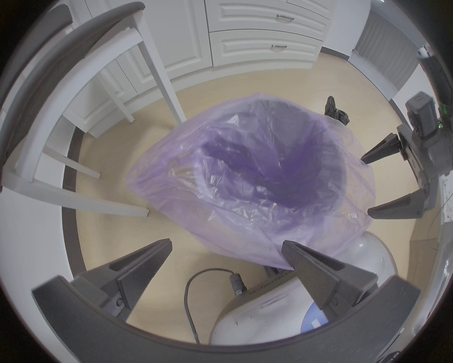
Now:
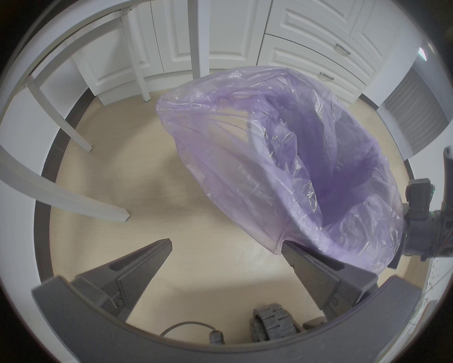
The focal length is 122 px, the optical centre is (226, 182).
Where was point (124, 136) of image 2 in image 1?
[124, 155]
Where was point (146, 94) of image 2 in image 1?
[129, 116]
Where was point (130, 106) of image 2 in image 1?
[120, 131]
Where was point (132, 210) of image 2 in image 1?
[151, 207]
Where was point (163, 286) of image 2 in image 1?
[188, 256]
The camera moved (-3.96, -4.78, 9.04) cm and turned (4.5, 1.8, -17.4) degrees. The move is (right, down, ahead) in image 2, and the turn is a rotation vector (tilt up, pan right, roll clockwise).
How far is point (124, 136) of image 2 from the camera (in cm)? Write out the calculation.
In image 1: (124, 155)
Lens distortion: too large to triangulate
Depth by eye ≈ 35.7 cm
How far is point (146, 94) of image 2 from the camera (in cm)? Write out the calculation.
In image 1: (129, 116)
Lens distortion: too large to triangulate
Depth by eye ≈ 39.6 cm
